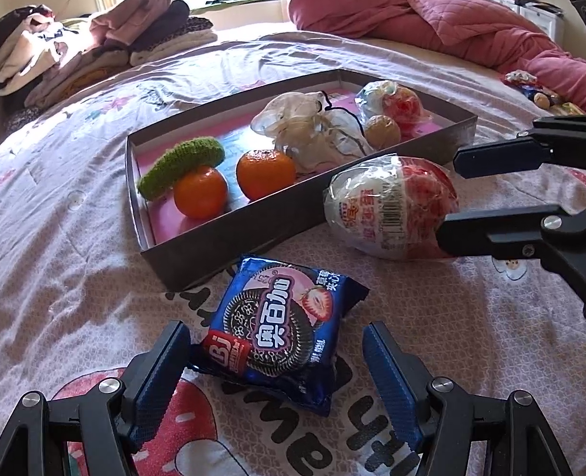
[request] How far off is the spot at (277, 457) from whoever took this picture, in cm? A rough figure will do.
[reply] 10 cm.
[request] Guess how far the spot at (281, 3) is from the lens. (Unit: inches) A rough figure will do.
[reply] 92 in.
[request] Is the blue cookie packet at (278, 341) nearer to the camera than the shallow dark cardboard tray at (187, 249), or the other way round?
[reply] The blue cookie packet.
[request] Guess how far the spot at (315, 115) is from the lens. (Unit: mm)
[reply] 216 mm.
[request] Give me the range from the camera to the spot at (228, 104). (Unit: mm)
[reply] 334 mm.
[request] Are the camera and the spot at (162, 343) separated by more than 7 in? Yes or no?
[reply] No.
